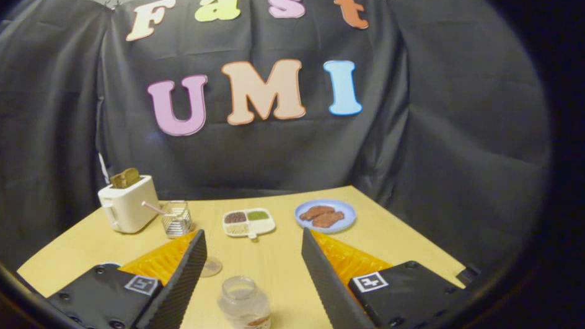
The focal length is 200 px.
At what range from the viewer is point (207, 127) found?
0.83 m

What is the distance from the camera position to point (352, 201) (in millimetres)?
742

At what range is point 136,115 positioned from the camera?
751 mm

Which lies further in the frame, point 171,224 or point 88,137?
point 88,137

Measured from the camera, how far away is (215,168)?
887mm

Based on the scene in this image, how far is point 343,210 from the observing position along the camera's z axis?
2.128ft

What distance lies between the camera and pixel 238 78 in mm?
780

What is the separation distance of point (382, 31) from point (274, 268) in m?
1.30

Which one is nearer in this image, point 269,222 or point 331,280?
point 331,280

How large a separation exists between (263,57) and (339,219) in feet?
2.61

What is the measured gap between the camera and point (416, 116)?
2.936ft

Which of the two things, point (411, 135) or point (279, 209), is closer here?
point (279, 209)

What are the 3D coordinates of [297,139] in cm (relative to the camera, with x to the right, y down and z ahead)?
(2.5, -12.6, 90.5)

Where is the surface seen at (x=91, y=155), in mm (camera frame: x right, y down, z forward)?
(-1023, -36, 658)

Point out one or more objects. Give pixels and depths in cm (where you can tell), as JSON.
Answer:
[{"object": "pale wooden table", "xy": [279, 269], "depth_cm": 40.4}, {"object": "bottle", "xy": [245, 305]}, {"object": "cup", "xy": [176, 219], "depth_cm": 47.2}, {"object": "coaster", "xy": [211, 266], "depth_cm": 37.4}]

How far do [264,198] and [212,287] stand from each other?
19.26 inches

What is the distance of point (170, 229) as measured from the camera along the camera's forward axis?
47.0 centimetres

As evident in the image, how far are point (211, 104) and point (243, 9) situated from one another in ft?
1.90
